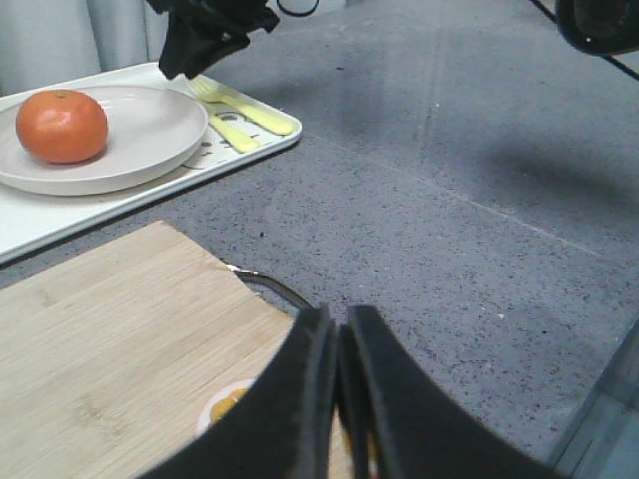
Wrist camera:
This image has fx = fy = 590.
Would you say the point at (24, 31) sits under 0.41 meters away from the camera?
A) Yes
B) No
B
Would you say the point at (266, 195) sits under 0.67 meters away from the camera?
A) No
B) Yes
B
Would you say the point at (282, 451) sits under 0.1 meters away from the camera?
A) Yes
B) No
A
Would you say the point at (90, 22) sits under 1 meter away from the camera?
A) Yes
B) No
A
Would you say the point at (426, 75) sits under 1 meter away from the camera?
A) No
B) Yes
B
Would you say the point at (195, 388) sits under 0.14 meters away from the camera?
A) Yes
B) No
B
